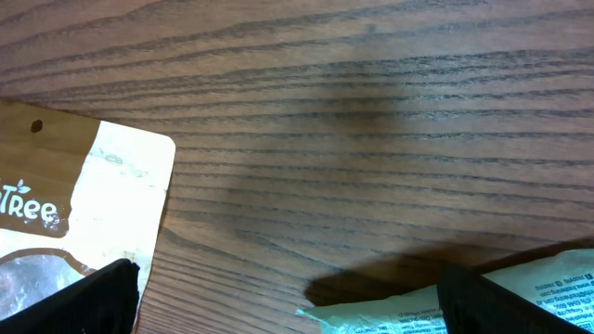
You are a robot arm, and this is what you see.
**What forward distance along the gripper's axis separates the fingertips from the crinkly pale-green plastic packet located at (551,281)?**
Approx. 6 mm

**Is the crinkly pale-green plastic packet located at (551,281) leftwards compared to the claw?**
No

